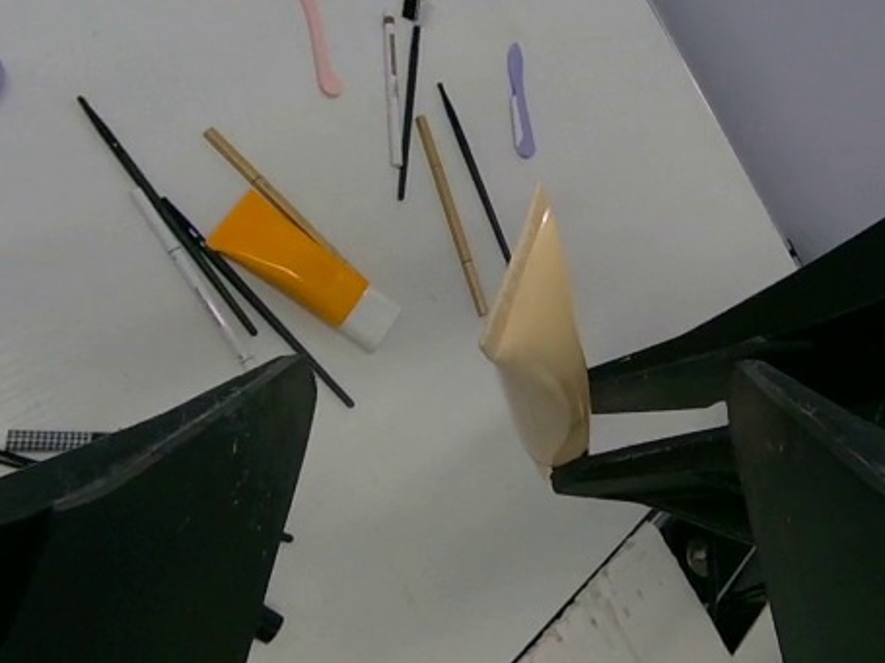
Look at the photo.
If the orange tube @ column 255, row 236 were picked up and set down at the slim tan stick @ column 424, row 127, it would have traveled across the image to the right.
Along the image's vertical axis, the orange tube @ column 255, row 236 is displaced from the slim tan stick @ column 424, row 127 in this direction: down.
